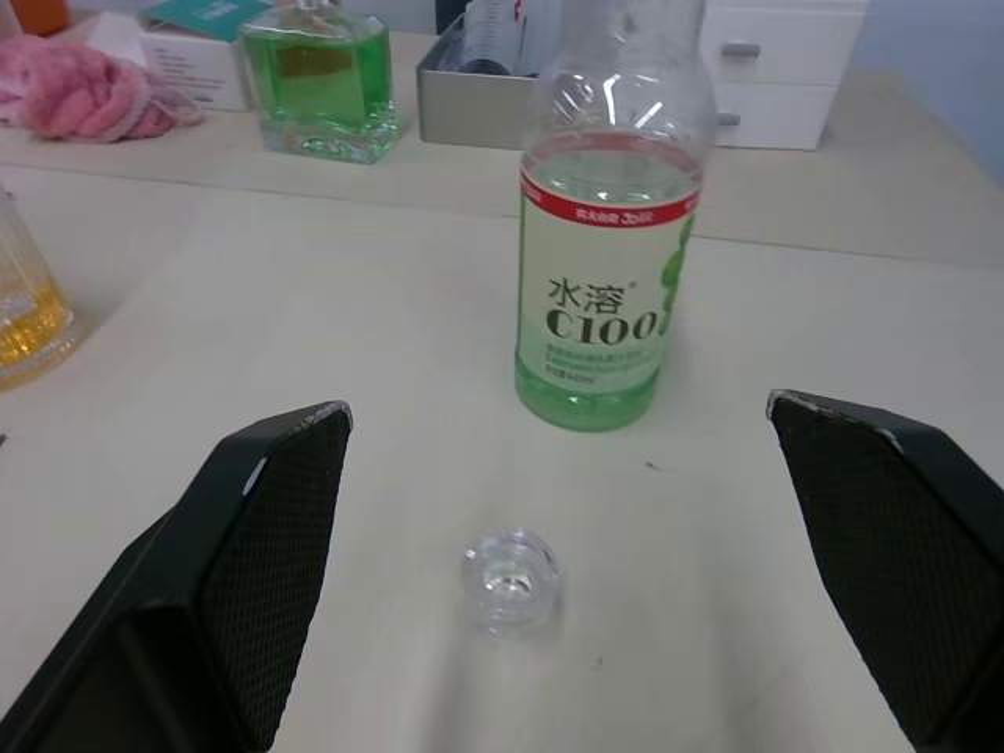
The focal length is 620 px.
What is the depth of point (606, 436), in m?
0.24
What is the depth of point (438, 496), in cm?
22.1
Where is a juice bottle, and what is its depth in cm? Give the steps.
Position in the image: (604, 269)
Opposite edges: (521, 189), (691, 227)
Apparent span = sqrt((691 - 521)^2 + (227 - 189)^2) = 174 px
Actual span: about 5.9 cm
Distance = focal length * actual span / apparent span = 620 * 5.9 / 174 = 21.0 cm
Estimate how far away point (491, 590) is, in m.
0.19
